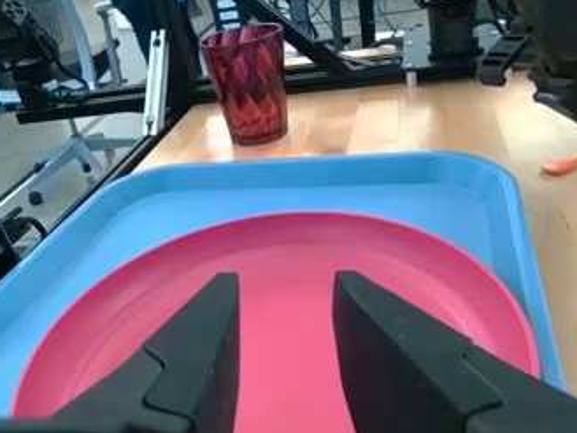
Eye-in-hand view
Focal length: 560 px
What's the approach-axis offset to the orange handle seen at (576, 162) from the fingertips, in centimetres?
Approx. 33.1 cm.

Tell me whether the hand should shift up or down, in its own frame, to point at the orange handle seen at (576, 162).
Down.

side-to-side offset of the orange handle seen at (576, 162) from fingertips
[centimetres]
25.4 cm to the right.

